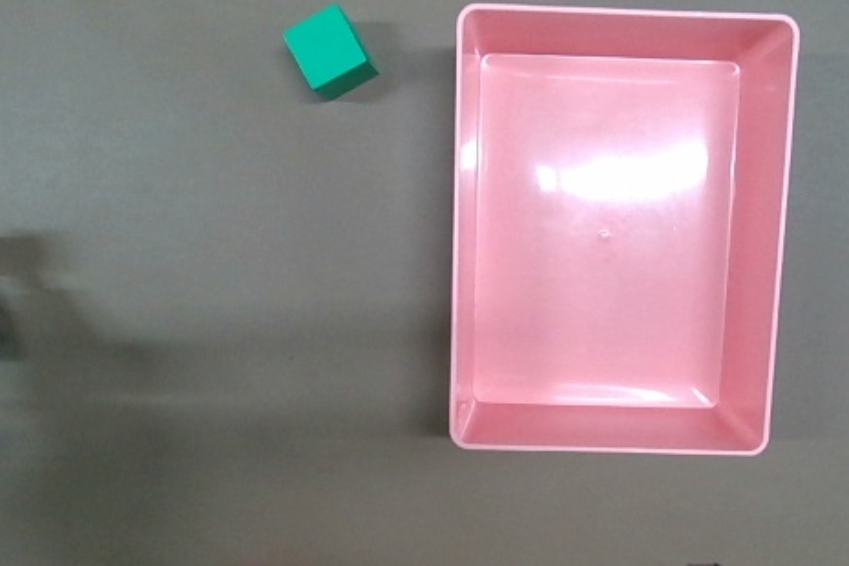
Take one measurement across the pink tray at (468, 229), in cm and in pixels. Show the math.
True size ≈ 32.5 cm
Edge pixels: (616, 451), (628, 11)
Size in pixels = √((628 - 616)² + (451 - 11)²) = 440 px
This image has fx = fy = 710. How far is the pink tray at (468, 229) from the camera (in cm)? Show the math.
Depth = focal length · true size / size in pixels = 710 · 32.5 / 440 = 52.4 cm
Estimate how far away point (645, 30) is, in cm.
52.2
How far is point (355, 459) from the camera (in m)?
0.637
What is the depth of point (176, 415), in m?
0.630
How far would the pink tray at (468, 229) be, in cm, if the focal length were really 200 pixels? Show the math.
Depth = focal length · true size / size in pixels = 200 · 32.5 / 440 = 14.8 cm
